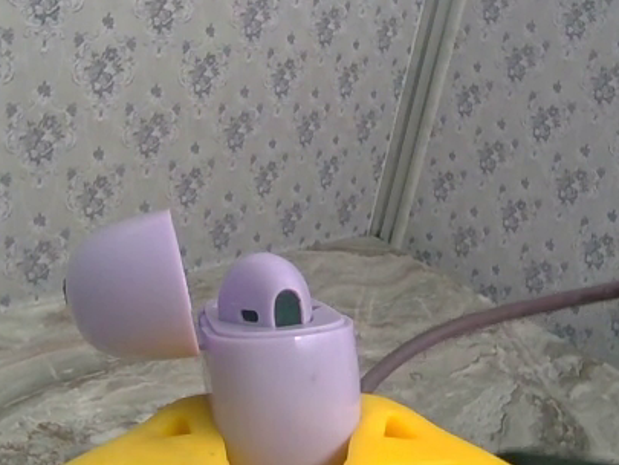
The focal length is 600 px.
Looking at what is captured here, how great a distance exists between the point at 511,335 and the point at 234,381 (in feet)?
2.286

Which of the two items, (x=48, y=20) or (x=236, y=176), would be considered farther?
(x=236, y=176)

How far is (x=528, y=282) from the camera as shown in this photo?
832 millimetres

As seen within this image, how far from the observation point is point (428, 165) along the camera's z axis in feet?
3.014

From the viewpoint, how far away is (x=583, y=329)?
78.7cm

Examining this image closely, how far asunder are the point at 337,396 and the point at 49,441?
0.426m

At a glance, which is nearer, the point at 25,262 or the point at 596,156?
the point at 25,262

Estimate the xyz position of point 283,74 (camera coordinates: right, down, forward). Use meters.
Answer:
(-0.032, -0.191, 0.718)

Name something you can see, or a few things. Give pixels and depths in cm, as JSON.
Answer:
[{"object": "lilac earbud", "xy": [269, 295], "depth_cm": 7.7}, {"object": "lid", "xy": [130, 292], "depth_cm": 7.4}, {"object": "charging case", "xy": [283, 413], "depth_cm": 7.4}]

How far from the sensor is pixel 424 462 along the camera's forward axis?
0.071 meters

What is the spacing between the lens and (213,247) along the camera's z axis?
751 mm

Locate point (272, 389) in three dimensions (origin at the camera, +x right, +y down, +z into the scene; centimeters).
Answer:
(-0.5, 1.9, 7.3)

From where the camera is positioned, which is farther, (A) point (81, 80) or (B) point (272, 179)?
(B) point (272, 179)

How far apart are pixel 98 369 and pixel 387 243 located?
1.642 feet

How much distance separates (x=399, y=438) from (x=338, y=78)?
743 mm

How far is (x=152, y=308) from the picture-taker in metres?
0.073

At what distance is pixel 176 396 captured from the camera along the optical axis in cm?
50.4

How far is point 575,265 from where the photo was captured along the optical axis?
783 mm
